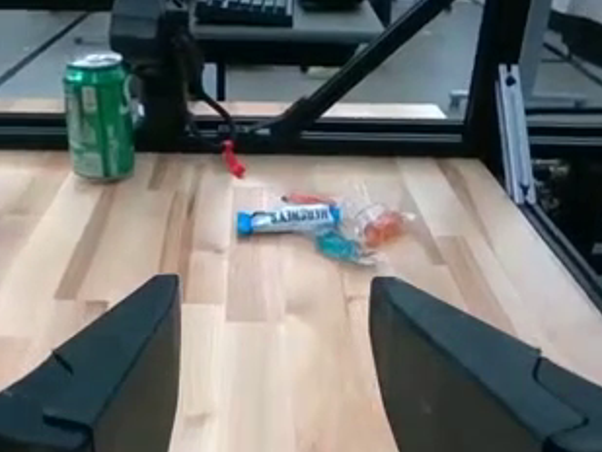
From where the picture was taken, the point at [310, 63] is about one hundred centimetres away.
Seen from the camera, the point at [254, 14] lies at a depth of ninety-nine centimetres.
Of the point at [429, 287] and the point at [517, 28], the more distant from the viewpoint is the point at [517, 28].
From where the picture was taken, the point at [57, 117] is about seventy-three centimetres away.
